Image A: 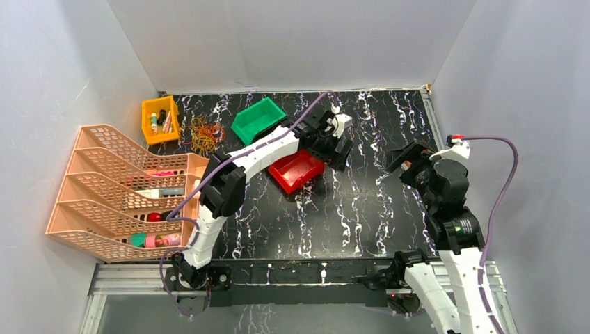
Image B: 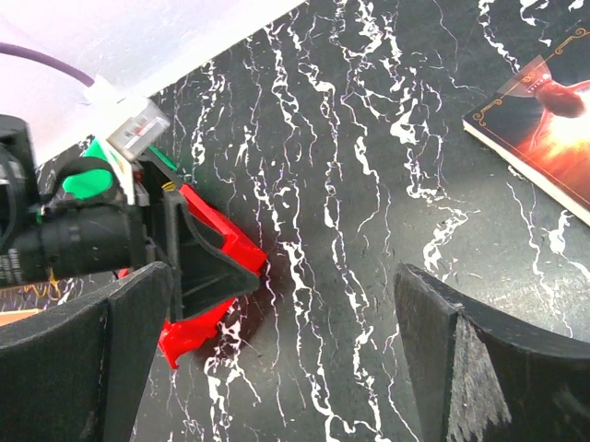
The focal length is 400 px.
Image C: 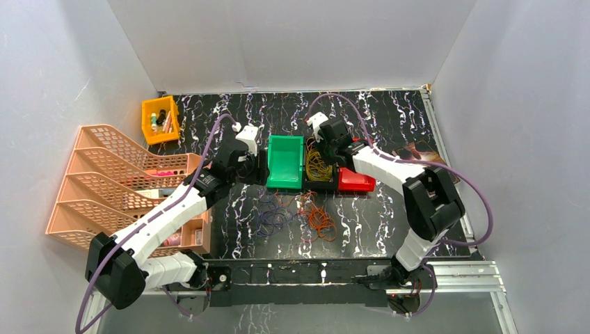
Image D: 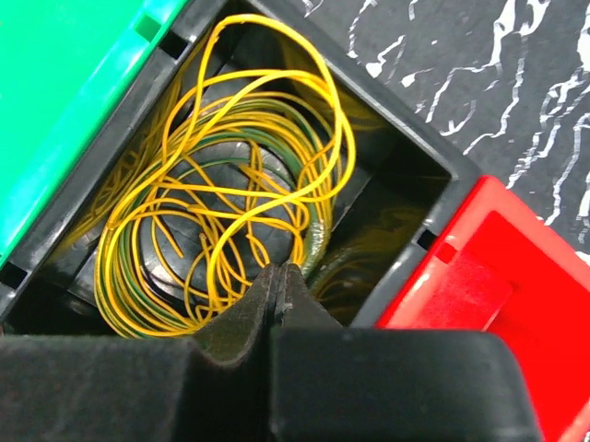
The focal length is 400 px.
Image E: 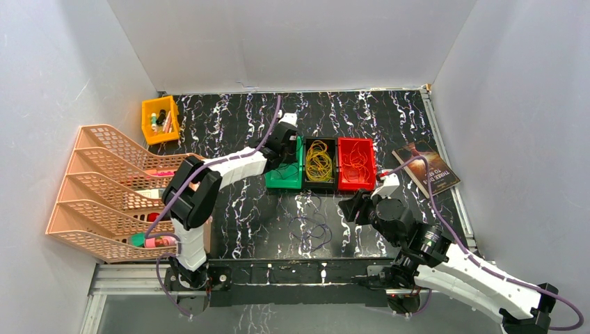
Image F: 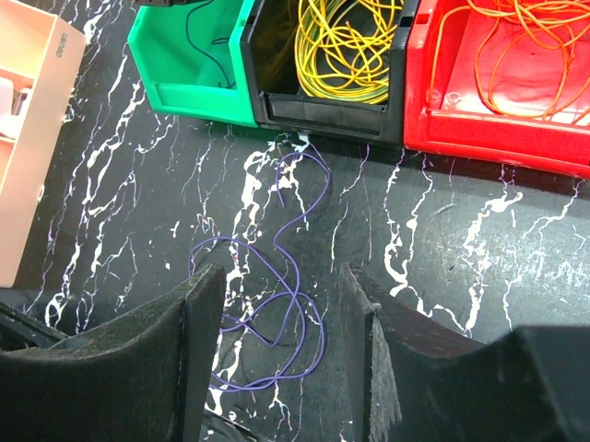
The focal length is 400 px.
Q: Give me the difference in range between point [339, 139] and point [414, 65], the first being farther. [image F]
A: 93 millimeters.
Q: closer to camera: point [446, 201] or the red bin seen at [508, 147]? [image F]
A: The red bin seen at [508, 147].
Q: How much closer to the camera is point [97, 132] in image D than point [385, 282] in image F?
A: 150 millimeters.
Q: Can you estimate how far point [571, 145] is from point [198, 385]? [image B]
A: 467 millimeters.
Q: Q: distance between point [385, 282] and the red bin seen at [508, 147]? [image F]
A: 115 millimeters.
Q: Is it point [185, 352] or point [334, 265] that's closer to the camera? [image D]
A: Point [185, 352].
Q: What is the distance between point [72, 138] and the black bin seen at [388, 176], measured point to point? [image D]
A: 141 millimeters.
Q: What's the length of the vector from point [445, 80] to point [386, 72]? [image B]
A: 76 millimeters.
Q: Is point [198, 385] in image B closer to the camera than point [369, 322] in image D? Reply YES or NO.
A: NO.
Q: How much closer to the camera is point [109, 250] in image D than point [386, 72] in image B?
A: 312 millimeters.
